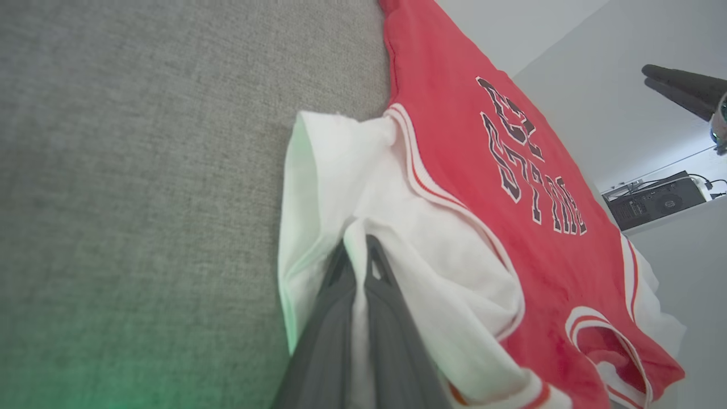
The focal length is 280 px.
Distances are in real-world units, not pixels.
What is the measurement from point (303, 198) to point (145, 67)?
0.198 feet

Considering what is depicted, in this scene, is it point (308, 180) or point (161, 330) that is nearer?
point (161, 330)

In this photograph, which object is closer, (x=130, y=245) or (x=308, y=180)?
(x=130, y=245)

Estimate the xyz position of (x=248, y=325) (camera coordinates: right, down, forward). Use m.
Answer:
(-0.030, 0.029, 0.073)

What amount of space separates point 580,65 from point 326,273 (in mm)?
861

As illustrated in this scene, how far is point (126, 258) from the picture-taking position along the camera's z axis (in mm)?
62

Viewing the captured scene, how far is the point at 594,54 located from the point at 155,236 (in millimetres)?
889

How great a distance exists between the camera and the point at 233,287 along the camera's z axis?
0.241 feet

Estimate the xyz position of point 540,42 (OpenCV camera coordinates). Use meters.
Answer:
(0.366, -0.363, 0.561)

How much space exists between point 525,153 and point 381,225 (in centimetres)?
19.2

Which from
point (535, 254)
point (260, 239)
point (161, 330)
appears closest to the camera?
point (161, 330)

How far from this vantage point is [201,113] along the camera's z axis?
0.084 m

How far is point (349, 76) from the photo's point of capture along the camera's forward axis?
5.25 inches

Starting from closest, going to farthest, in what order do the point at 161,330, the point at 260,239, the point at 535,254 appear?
the point at 161,330 < the point at 260,239 < the point at 535,254

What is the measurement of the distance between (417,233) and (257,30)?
10.4 centimetres

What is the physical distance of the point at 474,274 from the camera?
11.9 cm

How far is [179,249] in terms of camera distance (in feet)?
0.227

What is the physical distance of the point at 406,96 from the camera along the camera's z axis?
5.64 inches

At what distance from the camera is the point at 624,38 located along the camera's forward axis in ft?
1.915

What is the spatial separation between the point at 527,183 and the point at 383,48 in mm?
139

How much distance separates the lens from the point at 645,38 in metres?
0.582

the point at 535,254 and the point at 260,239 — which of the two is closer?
the point at 260,239

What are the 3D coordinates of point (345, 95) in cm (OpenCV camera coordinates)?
(-0.8, -5.5, 12.6)
